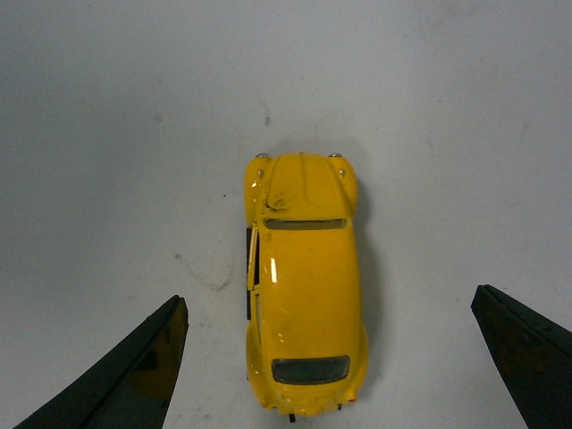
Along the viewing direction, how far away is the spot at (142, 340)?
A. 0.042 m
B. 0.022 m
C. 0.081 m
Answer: C
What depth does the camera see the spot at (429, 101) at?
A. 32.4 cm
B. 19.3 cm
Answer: B
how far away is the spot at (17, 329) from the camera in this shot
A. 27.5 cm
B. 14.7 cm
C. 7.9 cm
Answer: B
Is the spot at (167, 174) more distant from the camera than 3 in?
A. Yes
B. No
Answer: A
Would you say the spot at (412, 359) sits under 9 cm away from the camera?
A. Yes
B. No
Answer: B
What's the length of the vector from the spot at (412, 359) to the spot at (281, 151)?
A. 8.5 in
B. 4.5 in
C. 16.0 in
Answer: B
